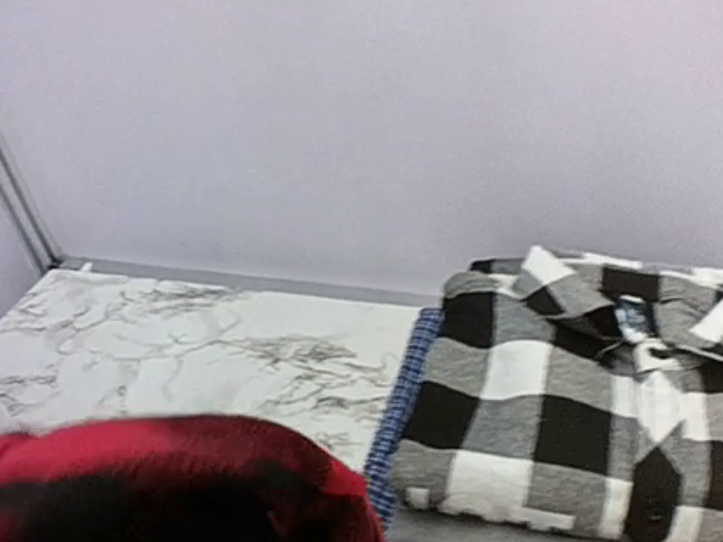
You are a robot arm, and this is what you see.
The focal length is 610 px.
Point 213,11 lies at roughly 45 centimeters from the camera.
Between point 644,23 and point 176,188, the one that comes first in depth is point 644,23.
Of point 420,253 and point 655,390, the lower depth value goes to point 655,390.
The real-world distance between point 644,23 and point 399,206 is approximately 24 centimeters.
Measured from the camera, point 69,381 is 51 centimeters away.
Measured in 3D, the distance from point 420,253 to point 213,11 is 26 centimeters.
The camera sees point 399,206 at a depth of 50 centimeters.
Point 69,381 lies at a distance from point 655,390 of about 48 centimeters.
